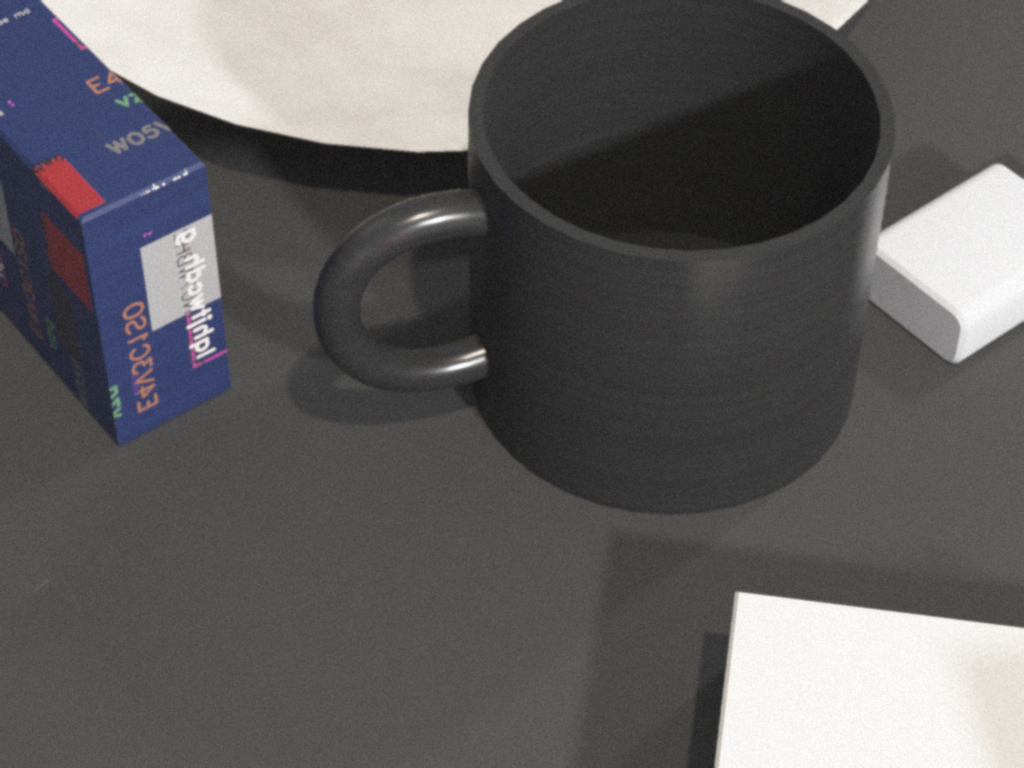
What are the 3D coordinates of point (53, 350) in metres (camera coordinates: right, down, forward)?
(-0.103, -0.008, 0.545)

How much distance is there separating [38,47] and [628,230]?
0.480ft

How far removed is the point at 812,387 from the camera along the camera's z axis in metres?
0.51

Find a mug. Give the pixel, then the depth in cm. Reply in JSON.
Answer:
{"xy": [636, 326], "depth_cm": 48.4}

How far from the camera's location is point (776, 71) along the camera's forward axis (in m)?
0.53

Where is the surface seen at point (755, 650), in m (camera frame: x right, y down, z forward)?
(0.047, 0.052, 0.468)

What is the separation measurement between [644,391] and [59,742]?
5.42 inches

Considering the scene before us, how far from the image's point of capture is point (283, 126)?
1.887 feet

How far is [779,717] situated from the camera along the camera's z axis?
458 mm

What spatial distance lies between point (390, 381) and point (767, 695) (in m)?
0.11

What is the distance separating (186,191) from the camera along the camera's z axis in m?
0.50

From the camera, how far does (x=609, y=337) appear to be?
0.49m

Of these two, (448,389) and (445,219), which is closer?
(445,219)

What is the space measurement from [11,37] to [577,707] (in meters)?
0.19

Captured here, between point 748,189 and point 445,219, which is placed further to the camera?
point 748,189

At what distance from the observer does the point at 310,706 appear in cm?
49.1

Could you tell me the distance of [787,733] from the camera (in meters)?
0.46

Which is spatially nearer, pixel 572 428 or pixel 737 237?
pixel 572 428
